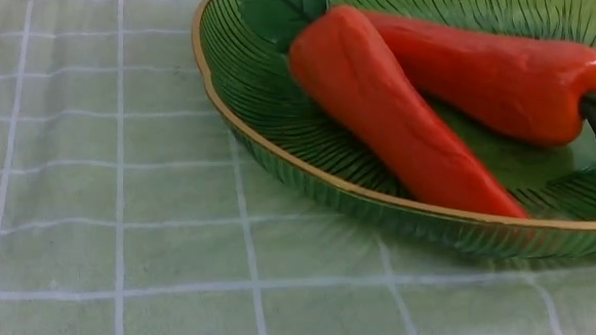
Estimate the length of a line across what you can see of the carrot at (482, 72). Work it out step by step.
Actual size ≈ 3.4 cm
Endpoints: (475, 119), (488, 34)
Size in pixels = sqrt((488 - 475)^2 + (119 - 34)^2) = 86 px
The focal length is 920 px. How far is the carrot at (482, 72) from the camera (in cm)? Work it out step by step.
Distance = focal length * actual size / size in pixels = 920 * 3.4 / 86 = 36.4 cm
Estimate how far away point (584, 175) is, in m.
0.37
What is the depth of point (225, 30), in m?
0.41
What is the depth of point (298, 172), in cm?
32.4
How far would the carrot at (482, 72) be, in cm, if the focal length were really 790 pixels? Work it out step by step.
Distance = focal length * actual size / size in pixels = 790 * 3.4 / 86 = 31.2 cm
